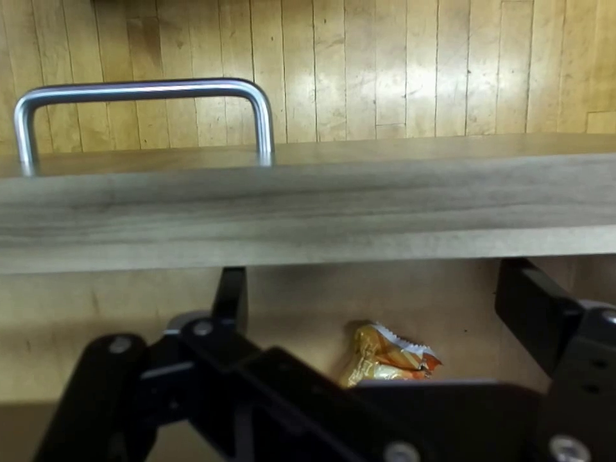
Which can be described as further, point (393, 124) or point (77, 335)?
point (393, 124)

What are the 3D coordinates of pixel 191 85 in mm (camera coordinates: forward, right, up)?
(189, -48, 59)

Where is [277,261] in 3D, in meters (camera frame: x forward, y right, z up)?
(0.134, -0.009, -0.009)

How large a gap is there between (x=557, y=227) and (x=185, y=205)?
0.341ft

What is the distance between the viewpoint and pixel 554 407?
80 mm

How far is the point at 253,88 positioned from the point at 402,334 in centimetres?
14.9

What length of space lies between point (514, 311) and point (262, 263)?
0.268 ft

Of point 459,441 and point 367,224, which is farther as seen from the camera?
point 367,224

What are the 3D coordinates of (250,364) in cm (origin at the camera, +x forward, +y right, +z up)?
(9.3, -1.2, -2.7)

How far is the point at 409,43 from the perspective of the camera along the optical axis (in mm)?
887

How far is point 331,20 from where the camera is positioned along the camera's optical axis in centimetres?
87.3

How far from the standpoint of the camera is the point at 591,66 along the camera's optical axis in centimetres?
90.8

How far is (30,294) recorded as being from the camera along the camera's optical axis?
24.2 centimetres

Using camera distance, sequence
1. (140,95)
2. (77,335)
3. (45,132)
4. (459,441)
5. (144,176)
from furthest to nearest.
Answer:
(45,132) → (77,335) → (140,95) → (144,176) → (459,441)

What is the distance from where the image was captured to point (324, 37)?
879mm

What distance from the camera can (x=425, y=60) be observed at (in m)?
0.89

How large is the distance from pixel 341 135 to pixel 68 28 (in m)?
0.56

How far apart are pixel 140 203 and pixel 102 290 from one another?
0.455 feet

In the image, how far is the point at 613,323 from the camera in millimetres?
113

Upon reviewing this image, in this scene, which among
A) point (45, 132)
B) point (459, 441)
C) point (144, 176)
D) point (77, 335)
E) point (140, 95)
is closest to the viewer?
point (459, 441)

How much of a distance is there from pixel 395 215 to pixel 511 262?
2.08 inches

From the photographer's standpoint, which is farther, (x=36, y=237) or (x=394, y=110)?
(x=394, y=110)

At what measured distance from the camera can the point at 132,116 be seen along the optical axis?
2.946 ft
